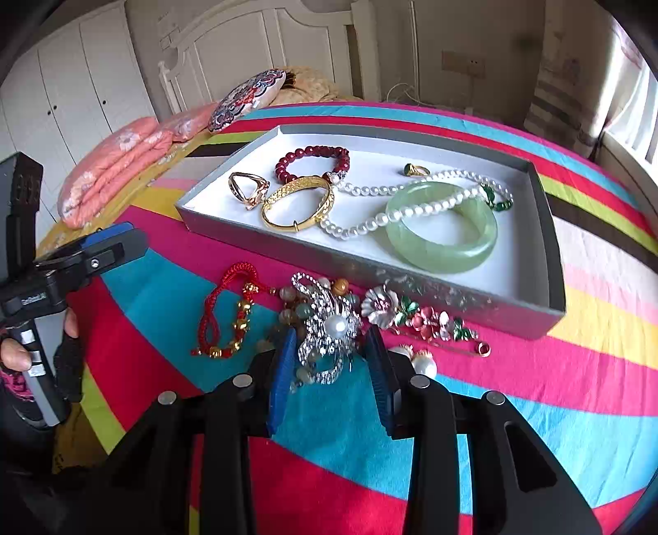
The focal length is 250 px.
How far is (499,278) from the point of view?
5.38 inches

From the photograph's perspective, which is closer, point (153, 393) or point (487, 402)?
point (487, 402)

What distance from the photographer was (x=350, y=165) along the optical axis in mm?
237

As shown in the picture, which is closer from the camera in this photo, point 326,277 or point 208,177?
point 326,277

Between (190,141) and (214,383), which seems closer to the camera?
(214,383)

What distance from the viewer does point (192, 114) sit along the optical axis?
110.9cm

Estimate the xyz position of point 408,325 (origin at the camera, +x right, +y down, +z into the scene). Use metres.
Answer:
(0.041, 0.028, 0.127)

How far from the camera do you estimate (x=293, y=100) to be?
0.80 meters

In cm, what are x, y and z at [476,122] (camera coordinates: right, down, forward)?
(23.8, -24.6, 31.2)

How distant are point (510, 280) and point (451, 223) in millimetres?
60

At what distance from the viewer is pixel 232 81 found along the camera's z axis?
3.477 feet

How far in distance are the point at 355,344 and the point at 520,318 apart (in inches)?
3.43

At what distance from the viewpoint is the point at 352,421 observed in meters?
0.10

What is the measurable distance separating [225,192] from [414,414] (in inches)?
10.01

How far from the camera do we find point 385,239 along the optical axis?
6.64 inches

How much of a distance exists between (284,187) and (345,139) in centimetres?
10.0

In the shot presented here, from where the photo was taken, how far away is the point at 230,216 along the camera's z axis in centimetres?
21.5

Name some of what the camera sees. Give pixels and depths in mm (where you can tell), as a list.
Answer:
- green jade bangle (442, 226)
- red cord bracelet (222, 312)
- grey jewelry box (551, 263)
- flower pin (408, 312): 128 mm
- pearl necklace (370, 222)
- silver pearl brooch (329, 329): 118 mm
